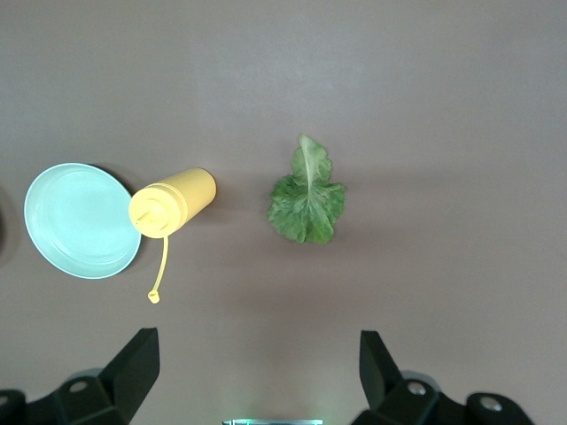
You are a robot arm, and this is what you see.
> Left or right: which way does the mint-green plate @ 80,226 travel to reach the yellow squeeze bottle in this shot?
right
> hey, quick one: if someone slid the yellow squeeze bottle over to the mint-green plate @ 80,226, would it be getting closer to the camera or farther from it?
farther
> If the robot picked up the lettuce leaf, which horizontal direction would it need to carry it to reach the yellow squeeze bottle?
left
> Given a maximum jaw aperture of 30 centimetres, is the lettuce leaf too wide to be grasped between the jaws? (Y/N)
N
